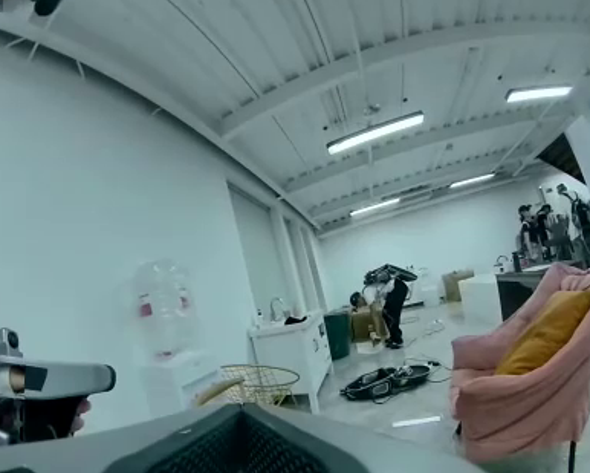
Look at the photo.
Input: quick q: pixel (x=317, y=155) under 1.7m from the cam?
Output: no
Input: Which is closer: pixel (x=439, y=149), pixel (x=268, y=141)?
Output: Pretty sure it's pixel (x=268, y=141).
Input: Nearer to camera: pixel (x=268, y=250), or pixel (x=104, y=276)?
Output: It looks like pixel (x=104, y=276) is nearer.
